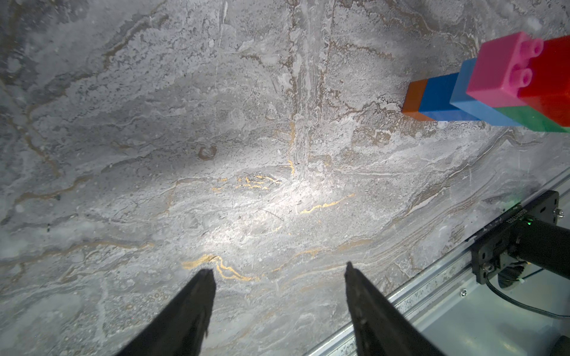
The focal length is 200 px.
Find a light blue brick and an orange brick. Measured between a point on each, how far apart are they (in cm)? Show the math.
Light blue brick: pixel (475, 107), depth ≈ 15.0 cm
Orange brick: pixel (414, 98), depth ≈ 20.2 cm
Gap in the image plane ≈ 2.6 cm
Depth gap = 20.2 − 15.0 = 5.2 cm
Straight-line distance = √(gap in the image plane² + depth gap²) = √(2.6² + 5.2²) = 5.8 cm
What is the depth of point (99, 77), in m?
0.13
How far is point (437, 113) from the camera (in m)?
0.18
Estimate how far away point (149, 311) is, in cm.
17.1
